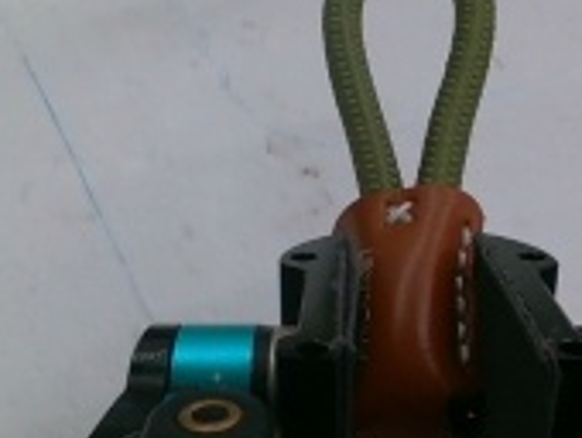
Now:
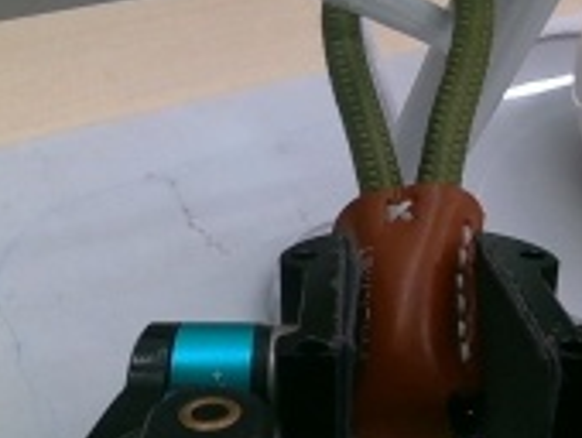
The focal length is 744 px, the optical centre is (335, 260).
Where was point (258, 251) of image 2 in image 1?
out of view
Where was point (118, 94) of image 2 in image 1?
out of view
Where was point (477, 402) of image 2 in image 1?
on the gripper
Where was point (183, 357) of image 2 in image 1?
on the gripper
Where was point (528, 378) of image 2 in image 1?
on the gripper
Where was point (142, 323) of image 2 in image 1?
out of view
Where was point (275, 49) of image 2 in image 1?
out of view
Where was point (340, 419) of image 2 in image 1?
on the gripper
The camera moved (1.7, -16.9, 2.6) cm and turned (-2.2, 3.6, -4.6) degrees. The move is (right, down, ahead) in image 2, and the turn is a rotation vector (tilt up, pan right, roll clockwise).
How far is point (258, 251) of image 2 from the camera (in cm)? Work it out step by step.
In image 1: out of view, so can't triangulate
Depth ~ 27.2 cm
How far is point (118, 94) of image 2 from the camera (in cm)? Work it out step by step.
In image 1: out of view, so can't triangulate
Depth ~ 31.6 cm
